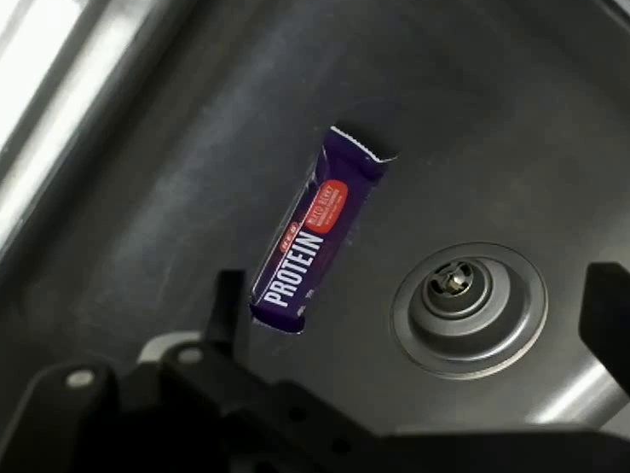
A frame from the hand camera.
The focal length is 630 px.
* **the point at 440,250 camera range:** 442mm
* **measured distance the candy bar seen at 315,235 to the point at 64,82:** 209mm
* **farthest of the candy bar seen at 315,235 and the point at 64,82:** the candy bar seen at 315,235
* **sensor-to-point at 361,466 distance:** 83mm
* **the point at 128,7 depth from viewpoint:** 225mm
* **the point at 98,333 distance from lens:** 405mm
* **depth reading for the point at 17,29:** 219mm
